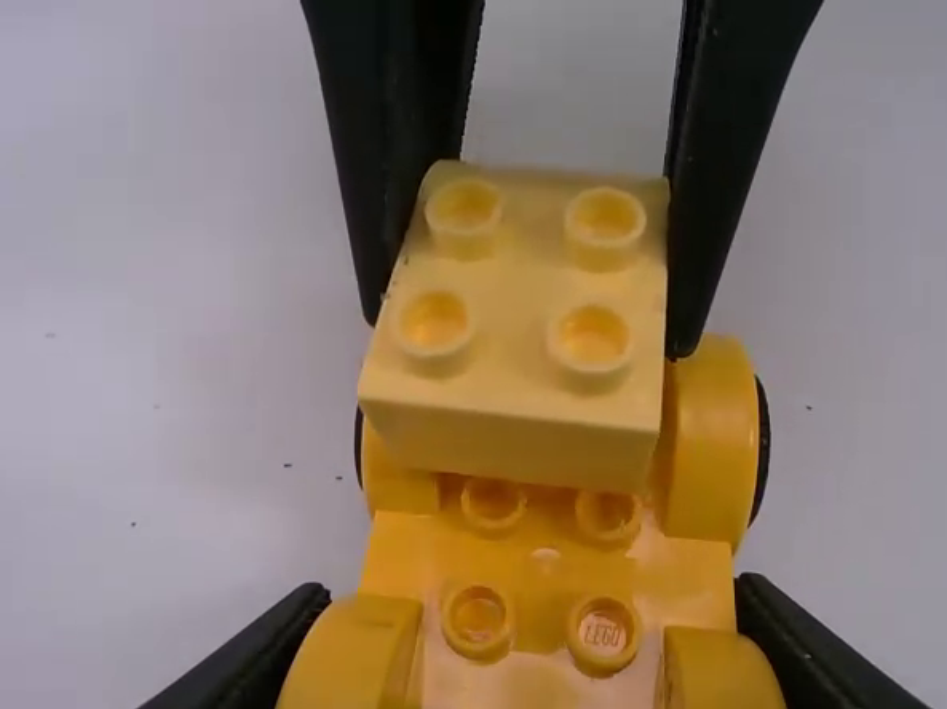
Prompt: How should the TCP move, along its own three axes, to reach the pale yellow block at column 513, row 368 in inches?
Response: 0.1 inches to the left; 1.8 inches up; 0.4 inches back

